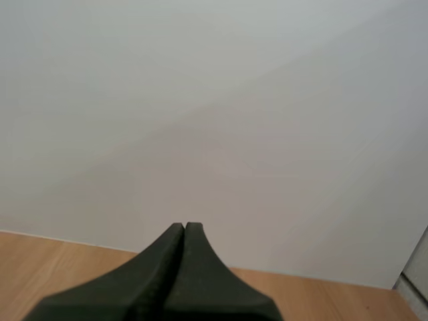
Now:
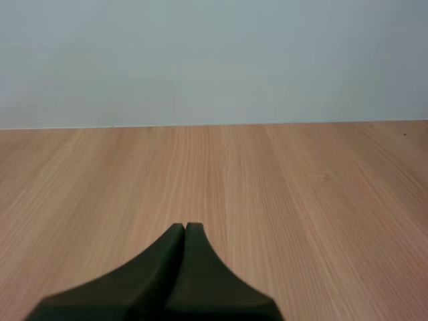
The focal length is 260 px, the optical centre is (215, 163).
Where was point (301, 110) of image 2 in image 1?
[276, 262]
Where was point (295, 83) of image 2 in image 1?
[274, 241]
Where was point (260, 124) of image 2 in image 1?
[237, 267]
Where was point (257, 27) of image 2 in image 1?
[246, 194]
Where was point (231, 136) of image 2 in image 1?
hidden
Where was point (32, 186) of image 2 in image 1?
out of view
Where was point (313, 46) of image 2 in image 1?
[292, 216]
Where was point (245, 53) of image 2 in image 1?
[232, 211]
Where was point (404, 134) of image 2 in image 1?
[367, 307]
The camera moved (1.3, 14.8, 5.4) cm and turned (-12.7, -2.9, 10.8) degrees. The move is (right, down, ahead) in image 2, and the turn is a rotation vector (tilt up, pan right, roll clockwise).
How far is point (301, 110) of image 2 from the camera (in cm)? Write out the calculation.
In image 1: (276, 262)
Lens distortion: small
Corrected for the turn = (276, 262) rotated by (12.7, 2.9, -10.8) degrees = (298, 188)
Shift in y = 188 - 110 = 78 px
Pixels from centre = 188 - 163 = 25 px
Depth = (focal length · move down - pixels from centre · move ahead) / shift = (260 · 14.8 - 25 · 5.4) / 78 = (3848 - 135) / 78 = 3713 / 78 = 47.6 cm
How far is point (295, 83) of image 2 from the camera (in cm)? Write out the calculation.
In image 1: (274, 241)
Lens distortion: small
Corrected for the turn = (274, 241) rotated by (12.7, 2.9, -10.8) degrees = (294, 169)
Shift in y = 169 - 83 = 86 px
Pixels from centre = 169 - 163 = 6 px
Depth = (focal length · move down - pixels from centre · move ahead) / shift = (260 · 14.8 - 6 · 5.4) / 86 = (3848 - 32.4) / 86 = 3815.6 / 86 = 44.4 cm
